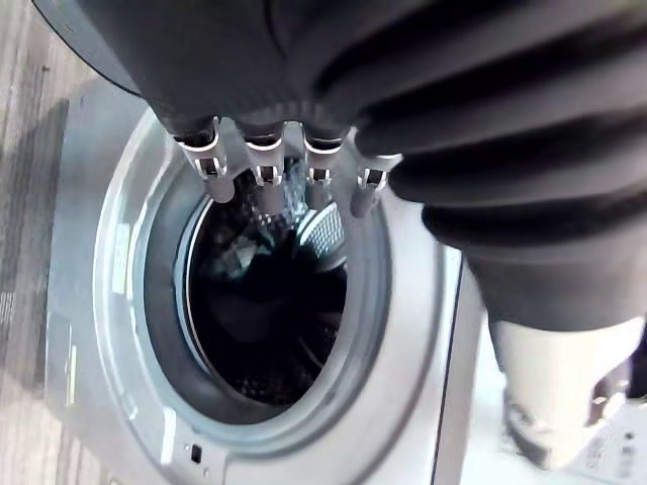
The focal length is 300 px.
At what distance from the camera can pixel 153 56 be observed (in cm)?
6.8

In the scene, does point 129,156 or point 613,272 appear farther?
point 129,156

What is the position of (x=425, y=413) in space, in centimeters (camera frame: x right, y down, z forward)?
(5.9, 10.0, 19.2)

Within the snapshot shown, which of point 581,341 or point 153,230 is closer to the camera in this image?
point 581,341

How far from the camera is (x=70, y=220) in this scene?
1.628 feet

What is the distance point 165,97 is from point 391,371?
0.648 feet

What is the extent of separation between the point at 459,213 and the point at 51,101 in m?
0.73

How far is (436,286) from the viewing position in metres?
0.20

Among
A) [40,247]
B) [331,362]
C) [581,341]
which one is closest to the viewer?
[581,341]

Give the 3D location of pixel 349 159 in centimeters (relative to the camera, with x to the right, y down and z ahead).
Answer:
(1.4, -7.3, 23.4)

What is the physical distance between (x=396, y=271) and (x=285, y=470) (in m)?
0.20

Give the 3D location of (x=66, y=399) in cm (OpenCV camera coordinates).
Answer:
(-42.5, 23.3, 48.8)

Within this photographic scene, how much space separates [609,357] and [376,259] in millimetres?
143

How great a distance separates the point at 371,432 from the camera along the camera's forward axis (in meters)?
0.22

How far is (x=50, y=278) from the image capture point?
539 millimetres

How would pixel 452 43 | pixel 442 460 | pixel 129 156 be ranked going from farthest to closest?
pixel 129 156, pixel 442 460, pixel 452 43

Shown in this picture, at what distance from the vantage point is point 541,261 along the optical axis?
6.5 cm

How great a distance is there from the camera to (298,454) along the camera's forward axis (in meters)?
0.25

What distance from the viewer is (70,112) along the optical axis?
1.751 ft

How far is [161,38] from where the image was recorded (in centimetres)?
6.3

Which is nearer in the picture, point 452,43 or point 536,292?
point 452,43

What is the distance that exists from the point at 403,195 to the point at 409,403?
0.17 meters

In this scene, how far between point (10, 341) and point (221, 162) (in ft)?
2.08
